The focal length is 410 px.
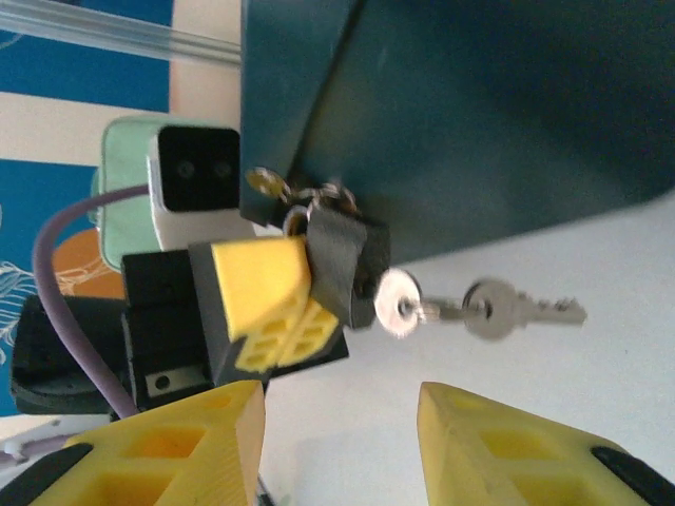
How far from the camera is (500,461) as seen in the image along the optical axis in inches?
2.39

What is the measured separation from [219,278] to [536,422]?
103mm

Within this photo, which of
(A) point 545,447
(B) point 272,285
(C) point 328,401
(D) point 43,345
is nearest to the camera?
(A) point 545,447

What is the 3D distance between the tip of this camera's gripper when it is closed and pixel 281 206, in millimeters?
76

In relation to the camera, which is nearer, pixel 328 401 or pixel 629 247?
pixel 629 247

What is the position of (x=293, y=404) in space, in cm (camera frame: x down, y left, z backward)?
(18.2, 4.8, -48.9)

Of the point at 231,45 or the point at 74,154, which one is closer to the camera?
the point at 74,154

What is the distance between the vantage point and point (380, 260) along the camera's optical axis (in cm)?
12.0

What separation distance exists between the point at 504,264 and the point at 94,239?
0.712 m

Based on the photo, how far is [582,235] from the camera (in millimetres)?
165

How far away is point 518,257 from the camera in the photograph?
0.637ft

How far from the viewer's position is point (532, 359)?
0.186 metres

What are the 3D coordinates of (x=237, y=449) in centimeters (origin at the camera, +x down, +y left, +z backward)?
(3.5, 1.7, -7.3)

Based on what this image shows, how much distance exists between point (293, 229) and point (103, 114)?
73.6 cm

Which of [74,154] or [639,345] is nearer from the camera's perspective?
[639,345]

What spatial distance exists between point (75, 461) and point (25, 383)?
196 millimetres

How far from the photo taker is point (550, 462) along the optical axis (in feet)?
0.198

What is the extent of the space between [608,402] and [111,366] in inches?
9.11

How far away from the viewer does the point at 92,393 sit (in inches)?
9.10

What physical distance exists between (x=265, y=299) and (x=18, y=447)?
25.7 centimetres

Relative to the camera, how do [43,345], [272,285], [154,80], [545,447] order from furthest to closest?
[154,80] > [43,345] > [272,285] > [545,447]

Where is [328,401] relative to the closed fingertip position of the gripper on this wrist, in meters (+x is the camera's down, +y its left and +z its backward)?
(0.110, 0.007, -0.302)

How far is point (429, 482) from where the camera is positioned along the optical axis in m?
0.084

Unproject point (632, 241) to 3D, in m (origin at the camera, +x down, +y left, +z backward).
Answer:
(-0.003, -0.108, -0.148)

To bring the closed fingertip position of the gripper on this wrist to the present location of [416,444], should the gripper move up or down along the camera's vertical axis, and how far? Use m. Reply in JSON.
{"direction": "down", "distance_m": 0.091}

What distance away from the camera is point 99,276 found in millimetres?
711

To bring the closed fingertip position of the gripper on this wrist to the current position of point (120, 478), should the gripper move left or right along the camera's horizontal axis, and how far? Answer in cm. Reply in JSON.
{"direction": "left", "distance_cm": 3.3}
